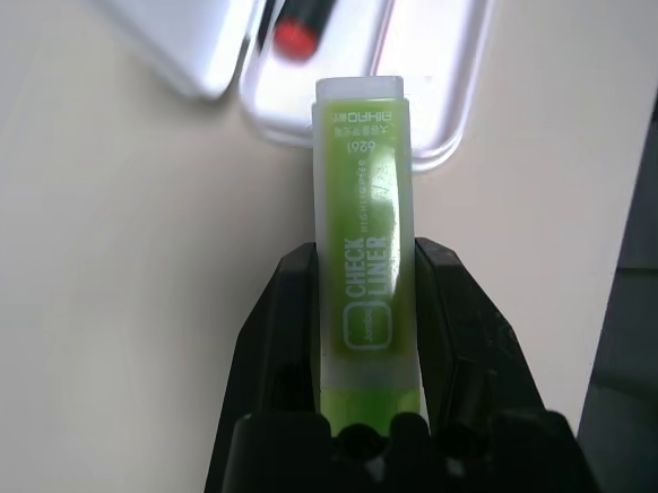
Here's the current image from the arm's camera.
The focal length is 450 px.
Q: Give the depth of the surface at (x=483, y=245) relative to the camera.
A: Around 164 mm
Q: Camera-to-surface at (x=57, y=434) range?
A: Around 165 mm
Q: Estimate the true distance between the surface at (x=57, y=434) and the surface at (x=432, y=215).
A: Around 162 mm
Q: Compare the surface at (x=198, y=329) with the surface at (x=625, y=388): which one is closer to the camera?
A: The surface at (x=198, y=329)
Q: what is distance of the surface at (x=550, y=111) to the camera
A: Around 169 mm
